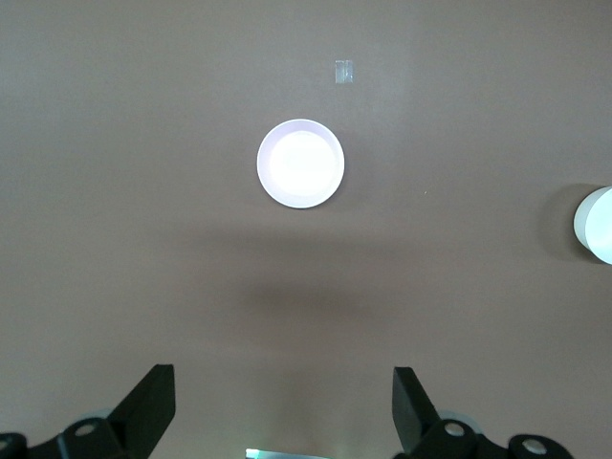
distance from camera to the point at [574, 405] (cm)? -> 62.0 centimetres
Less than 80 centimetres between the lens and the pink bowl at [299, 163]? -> Yes
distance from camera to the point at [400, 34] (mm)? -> 500 millimetres
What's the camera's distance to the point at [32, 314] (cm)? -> 60.8 centimetres
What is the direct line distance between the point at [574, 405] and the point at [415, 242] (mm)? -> 401 millimetres
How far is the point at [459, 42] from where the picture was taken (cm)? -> 50.0 centimetres
